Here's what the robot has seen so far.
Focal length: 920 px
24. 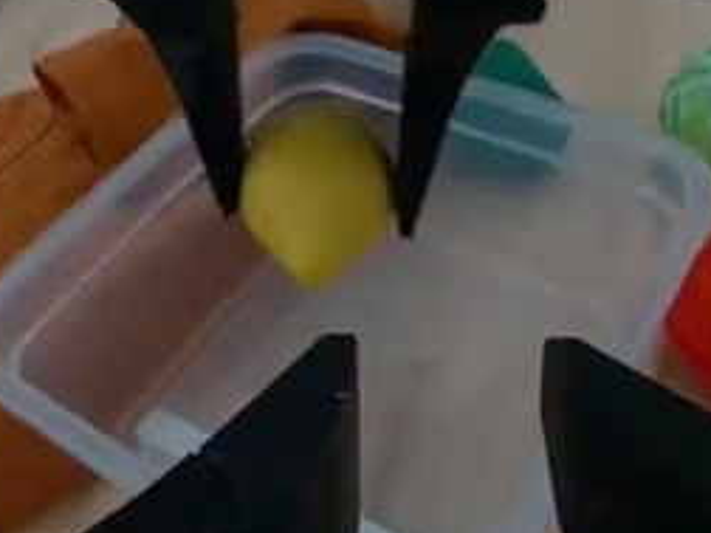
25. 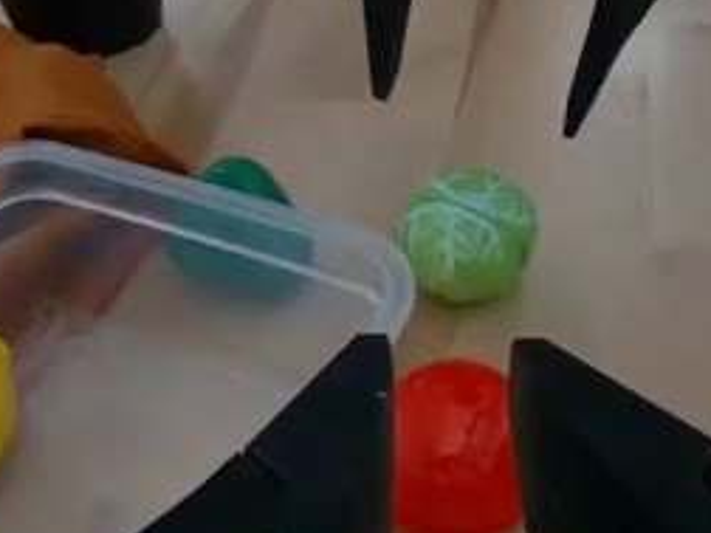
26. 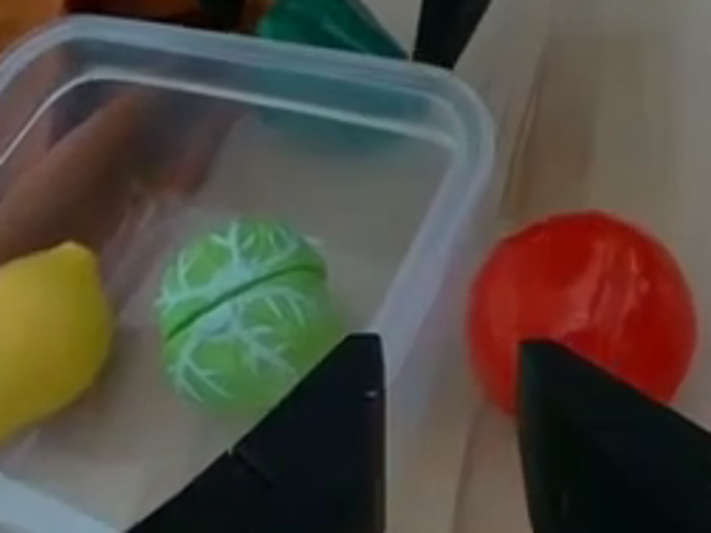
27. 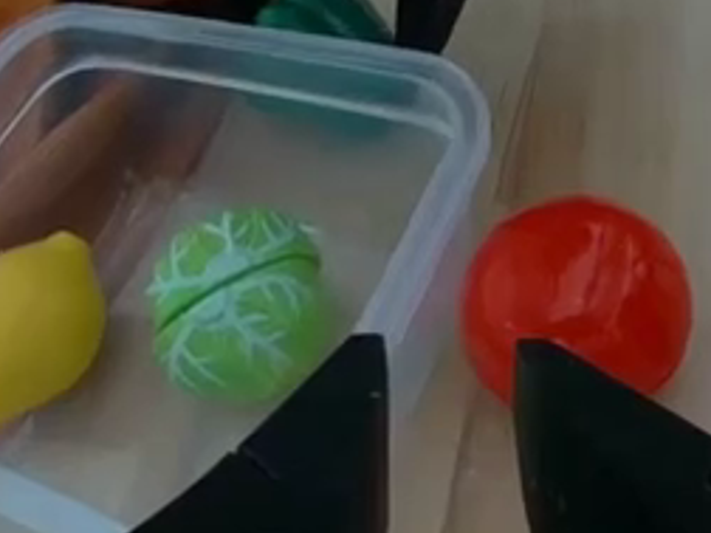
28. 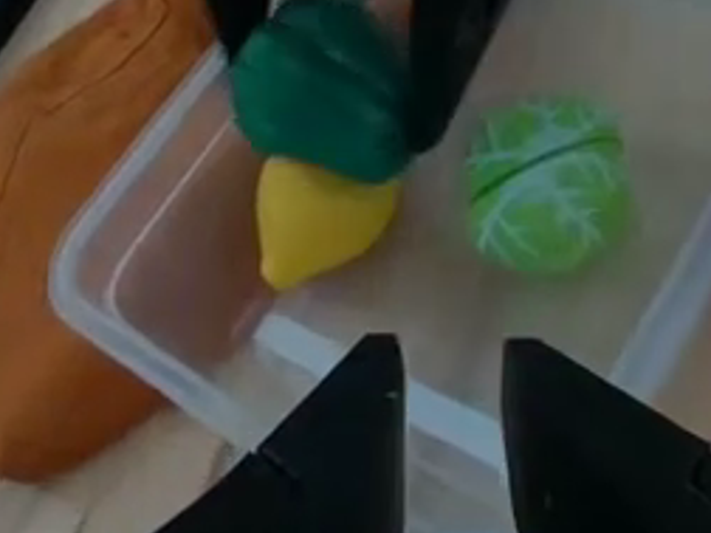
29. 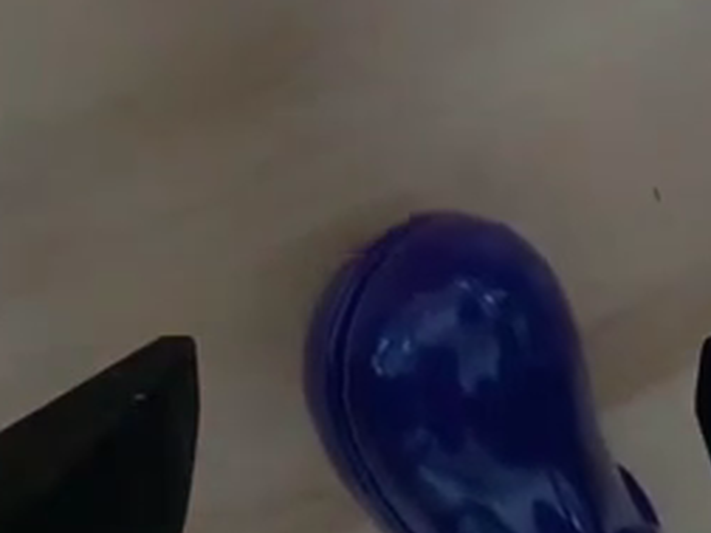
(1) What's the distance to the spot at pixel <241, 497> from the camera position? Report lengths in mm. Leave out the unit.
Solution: 135
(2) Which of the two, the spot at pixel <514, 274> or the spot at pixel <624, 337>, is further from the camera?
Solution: spot at pixel <624, 337>
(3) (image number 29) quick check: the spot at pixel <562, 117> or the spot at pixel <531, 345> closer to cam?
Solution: spot at pixel <531, 345>
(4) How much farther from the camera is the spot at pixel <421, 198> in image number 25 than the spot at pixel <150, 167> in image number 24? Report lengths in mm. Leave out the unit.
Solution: 46
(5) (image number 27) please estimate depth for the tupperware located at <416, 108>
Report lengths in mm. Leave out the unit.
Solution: 223
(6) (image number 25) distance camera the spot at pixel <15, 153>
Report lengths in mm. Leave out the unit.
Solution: 317
